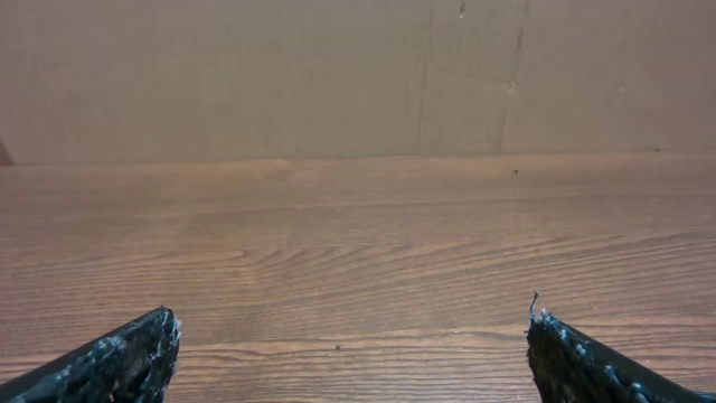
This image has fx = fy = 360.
Between the surface at (x=84, y=365) and the brown cardboard wall at (x=335, y=77), the greater distance from the camera belongs to the brown cardboard wall at (x=335, y=77).
The segment joining the surface at (x=272, y=37) and the brown cardboard wall at (x=335, y=77) has a length of 10.7cm.
The surface at (x=656, y=317) has a depth from the camera of 31.8cm.
The depth of the surface at (x=198, y=158) is 60.6cm.
The camera is separated from the surface at (x=272, y=37) by 52.9cm.
In this image, the depth of the surface at (x=44, y=180) is roughly 53.8cm.
The distance of the surface at (x=436, y=249) from the surface at (x=84, y=365) is about 36.3cm.
Seen from the camera, the surface at (x=436, y=249) lies at a depth of 40.0cm.
